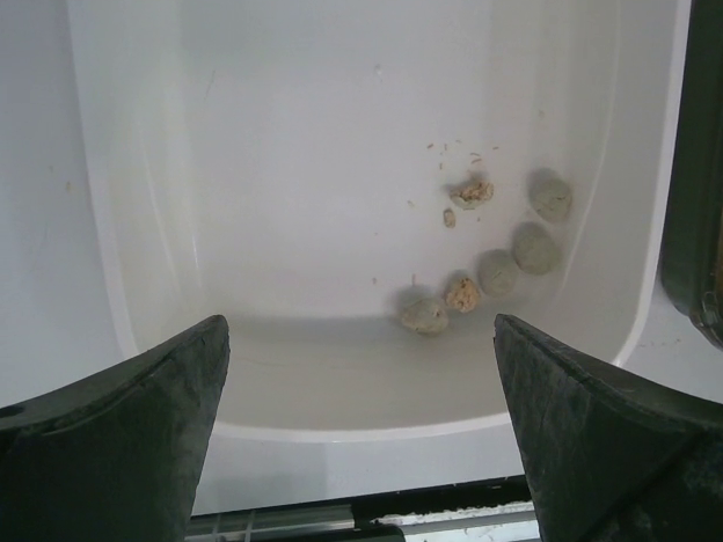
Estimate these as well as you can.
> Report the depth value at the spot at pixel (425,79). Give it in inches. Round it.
13 inches
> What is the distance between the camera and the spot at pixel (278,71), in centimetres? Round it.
31 centimetres
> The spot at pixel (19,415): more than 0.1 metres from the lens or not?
no
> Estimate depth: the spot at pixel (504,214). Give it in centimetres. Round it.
35 centimetres
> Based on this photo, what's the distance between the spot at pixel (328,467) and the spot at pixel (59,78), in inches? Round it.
14 inches
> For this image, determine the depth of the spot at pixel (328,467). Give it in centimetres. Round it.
37 centimetres
